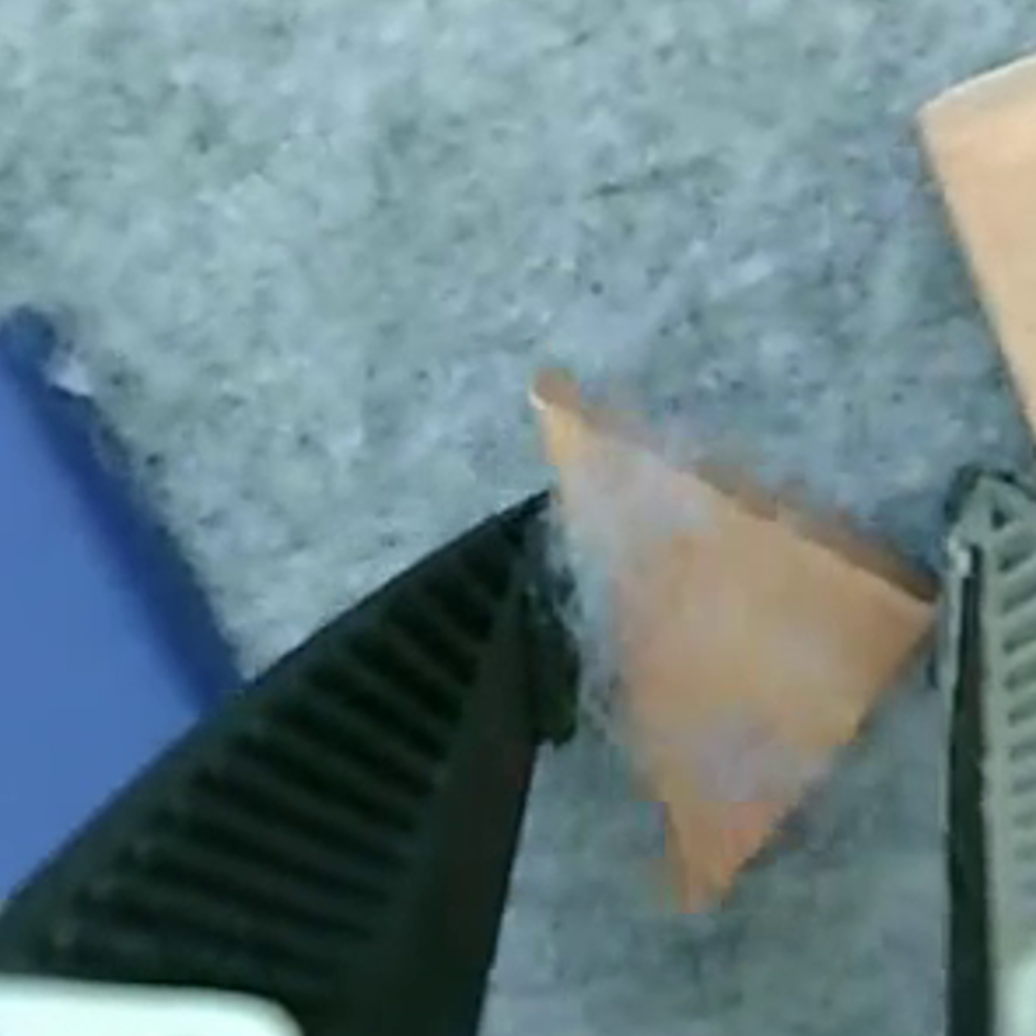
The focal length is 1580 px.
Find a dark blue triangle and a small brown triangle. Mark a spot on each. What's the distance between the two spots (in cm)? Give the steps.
Dark blue triangle: at (19, 631), depth ≈ 11.5 cm
Small brown triangle: at (719, 652), depth ≈ 11.5 cm
Difference across the image ≈ 5.1 cm
Depth difference = 11.5 - 11.5 = 0.0 cm
Total distance = √(difference across the image² + depth difference²) = √(5.1² + 0.0²) = 5.1 cm
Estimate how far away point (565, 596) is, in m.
0.115
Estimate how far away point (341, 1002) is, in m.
0.080
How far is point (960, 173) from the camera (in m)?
0.102
